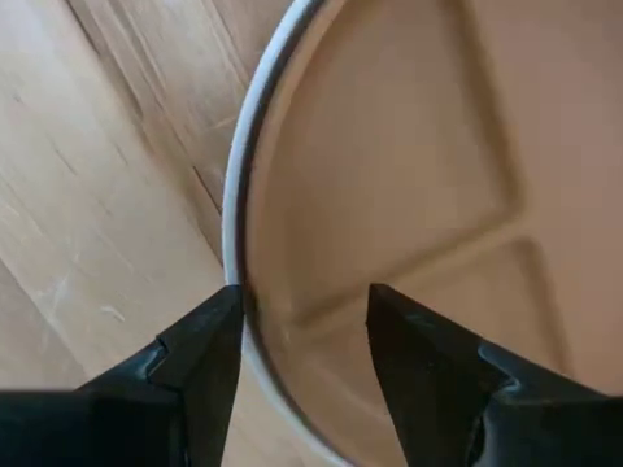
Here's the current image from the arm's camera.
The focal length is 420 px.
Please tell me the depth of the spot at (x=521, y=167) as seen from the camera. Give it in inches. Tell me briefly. Approximately 5.4 in.
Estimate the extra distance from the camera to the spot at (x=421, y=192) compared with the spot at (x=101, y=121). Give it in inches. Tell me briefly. It's 0.8 in deeper.
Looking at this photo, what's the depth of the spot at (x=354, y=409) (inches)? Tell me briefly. I'd estimate 5.3 in.
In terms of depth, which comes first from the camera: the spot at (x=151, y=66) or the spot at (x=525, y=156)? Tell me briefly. It looks like the spot at (x=151, y=66) is nearer.
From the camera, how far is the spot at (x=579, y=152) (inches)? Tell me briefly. Close to 5.6 in.
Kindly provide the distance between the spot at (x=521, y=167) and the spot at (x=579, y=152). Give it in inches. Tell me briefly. It's about 0.8 in.
